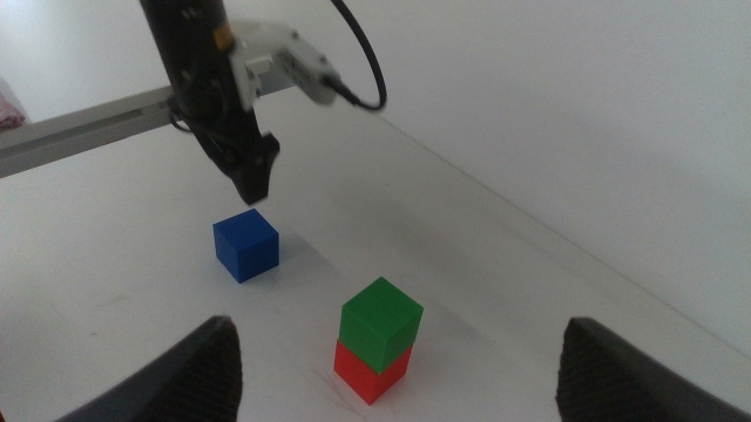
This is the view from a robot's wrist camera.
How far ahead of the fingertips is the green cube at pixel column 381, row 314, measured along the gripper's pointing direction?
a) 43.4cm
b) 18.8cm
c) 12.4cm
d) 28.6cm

d

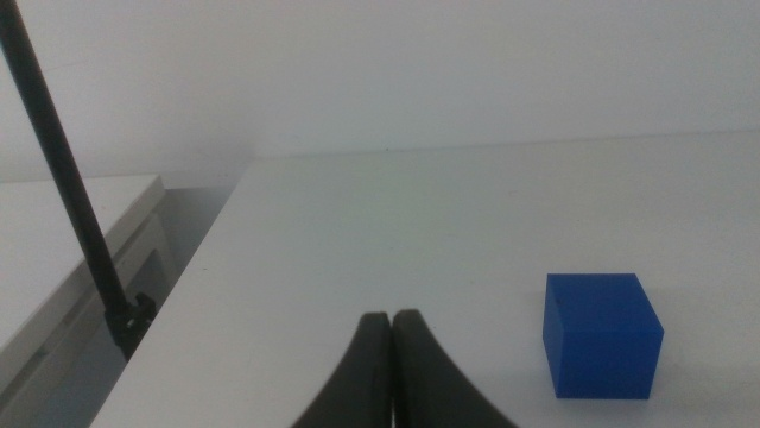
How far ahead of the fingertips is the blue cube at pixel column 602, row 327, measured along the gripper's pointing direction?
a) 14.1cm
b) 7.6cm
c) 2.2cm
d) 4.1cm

a

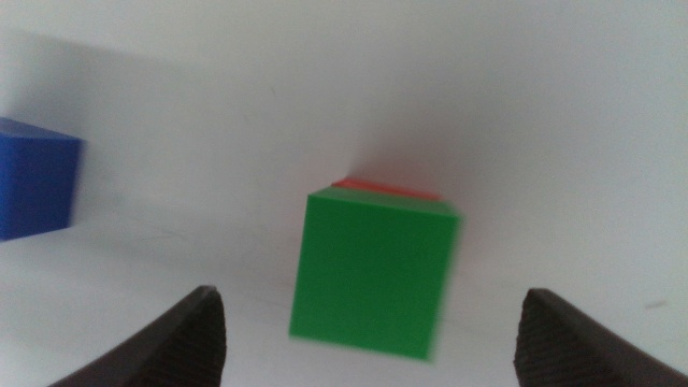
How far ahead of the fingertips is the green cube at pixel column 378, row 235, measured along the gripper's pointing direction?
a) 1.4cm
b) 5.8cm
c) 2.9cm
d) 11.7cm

b

